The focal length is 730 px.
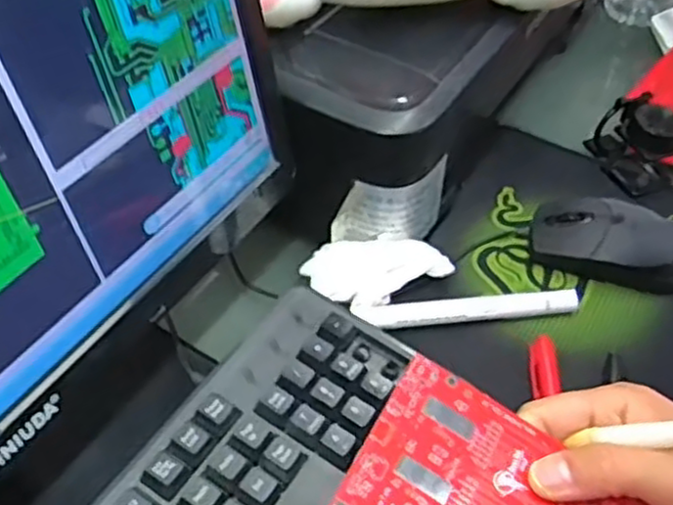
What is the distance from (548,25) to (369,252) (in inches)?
10.33

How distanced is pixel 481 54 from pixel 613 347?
0.198 meters

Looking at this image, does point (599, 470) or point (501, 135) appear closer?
point (599, 470)

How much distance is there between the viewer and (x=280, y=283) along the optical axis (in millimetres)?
477

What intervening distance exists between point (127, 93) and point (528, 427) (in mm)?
223

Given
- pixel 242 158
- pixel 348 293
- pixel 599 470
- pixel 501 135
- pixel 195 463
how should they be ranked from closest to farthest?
pixel 599 470 → pixel 195 463 → pixel 242 158 → pixel 348 293 → pixel 501 135

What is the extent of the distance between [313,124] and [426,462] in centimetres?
21.0

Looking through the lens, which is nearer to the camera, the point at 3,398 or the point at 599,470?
the point at 599,470

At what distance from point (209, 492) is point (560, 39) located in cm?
48.0

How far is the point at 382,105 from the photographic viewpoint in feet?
1.358

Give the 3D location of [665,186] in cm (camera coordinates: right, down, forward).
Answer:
(24.4, -4.9, 53.7)

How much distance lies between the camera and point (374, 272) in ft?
1.520

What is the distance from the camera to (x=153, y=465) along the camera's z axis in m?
0.350

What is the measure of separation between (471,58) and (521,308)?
157 mm

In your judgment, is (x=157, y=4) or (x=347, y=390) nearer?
(x=157, y=4)

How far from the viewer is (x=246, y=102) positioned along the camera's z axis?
391 mm

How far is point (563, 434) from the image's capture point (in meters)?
0.303

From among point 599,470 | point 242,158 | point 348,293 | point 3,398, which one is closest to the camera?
point 599,470

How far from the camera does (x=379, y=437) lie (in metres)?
0.285

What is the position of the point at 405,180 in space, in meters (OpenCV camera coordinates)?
(0.041, -0.043, 0.434)

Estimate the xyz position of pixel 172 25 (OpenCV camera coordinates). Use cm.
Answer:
(-7.4, -10.2, 33.2)

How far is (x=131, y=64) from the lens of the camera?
32.0 centimetres

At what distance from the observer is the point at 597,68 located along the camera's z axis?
0.776 meters
